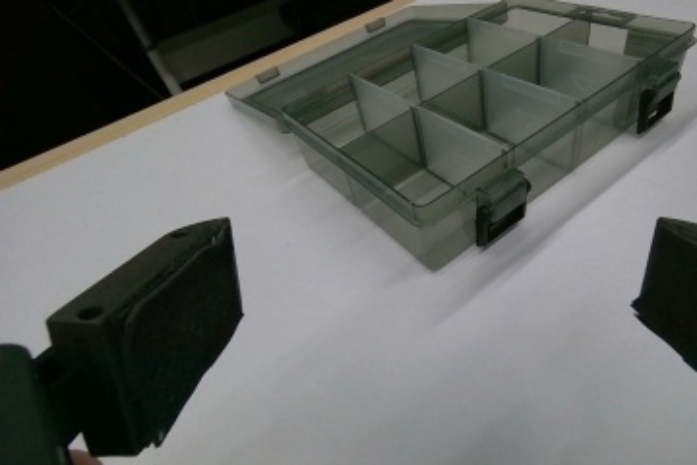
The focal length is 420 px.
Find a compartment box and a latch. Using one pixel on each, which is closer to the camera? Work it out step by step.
Compartment box: at (469, 70), depth ≈ 24.0 cm
Latch: at (502, 198), depth ≈ 17.5 cm
Comparison: 17.5 < 24.0
Answer: latch
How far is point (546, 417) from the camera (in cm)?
13.9
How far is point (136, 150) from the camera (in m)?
0.326
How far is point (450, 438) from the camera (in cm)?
14.0
